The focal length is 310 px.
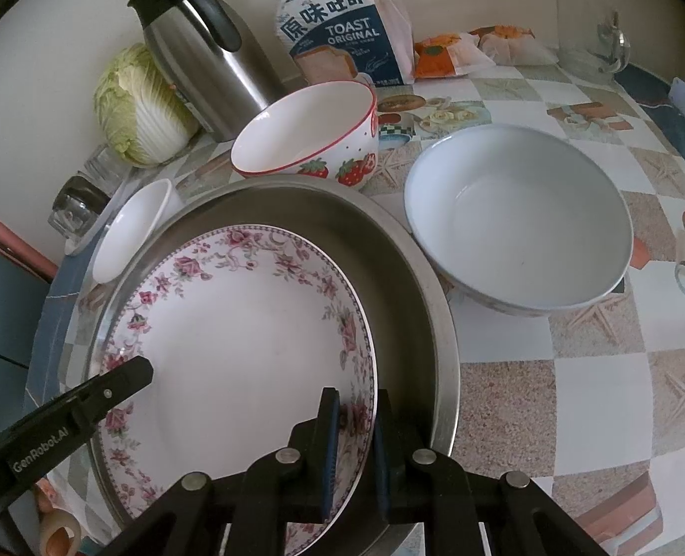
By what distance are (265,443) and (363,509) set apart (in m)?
0.064

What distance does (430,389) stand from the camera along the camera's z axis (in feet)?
0.335

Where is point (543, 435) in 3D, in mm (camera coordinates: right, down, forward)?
(101, 75, 113)

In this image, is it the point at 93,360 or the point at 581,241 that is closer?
the point at 581,241

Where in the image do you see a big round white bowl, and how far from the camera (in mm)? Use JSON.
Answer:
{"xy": [518, 220], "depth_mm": 152}

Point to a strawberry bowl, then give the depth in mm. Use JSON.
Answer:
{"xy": [309, 131], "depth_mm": 250}

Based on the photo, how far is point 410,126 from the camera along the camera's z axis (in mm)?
252

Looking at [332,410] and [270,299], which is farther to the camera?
[270,299]

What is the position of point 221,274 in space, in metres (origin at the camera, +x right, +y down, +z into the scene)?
(-0.075, -0.004, 0.179)

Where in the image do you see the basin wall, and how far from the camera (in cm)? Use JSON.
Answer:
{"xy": [428, 285], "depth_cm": 11.6}

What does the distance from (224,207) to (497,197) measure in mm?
168

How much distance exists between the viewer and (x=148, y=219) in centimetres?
28.2

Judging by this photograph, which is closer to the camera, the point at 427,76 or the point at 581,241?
the point at 581,241

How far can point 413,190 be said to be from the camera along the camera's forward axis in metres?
0.143

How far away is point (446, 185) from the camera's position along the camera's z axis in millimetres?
158

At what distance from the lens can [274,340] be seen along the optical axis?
0.510 feet

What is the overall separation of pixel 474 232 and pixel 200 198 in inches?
6.93

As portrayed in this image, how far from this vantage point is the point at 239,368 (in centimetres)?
15.6

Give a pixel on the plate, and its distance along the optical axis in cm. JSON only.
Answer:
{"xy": [244, 335], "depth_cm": 16.3}

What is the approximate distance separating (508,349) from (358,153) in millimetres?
148

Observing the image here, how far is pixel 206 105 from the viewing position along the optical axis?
0.324 m
